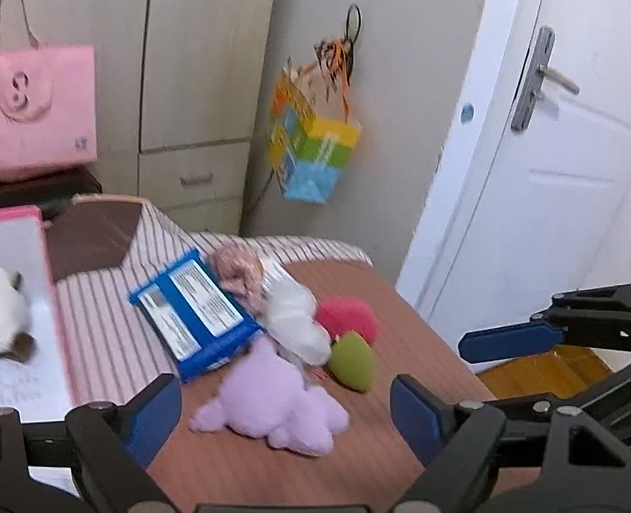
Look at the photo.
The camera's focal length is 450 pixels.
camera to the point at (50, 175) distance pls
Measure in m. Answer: About 0.846 meters.
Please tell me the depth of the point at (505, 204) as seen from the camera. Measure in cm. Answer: The depth is 93.1 centimeters.
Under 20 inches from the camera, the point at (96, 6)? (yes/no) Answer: no
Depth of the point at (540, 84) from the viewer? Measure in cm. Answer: Around 76.0 centimeters.
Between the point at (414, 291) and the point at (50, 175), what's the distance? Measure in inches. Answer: Looks like 32.5 inches.
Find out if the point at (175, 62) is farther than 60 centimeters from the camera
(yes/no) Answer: yes
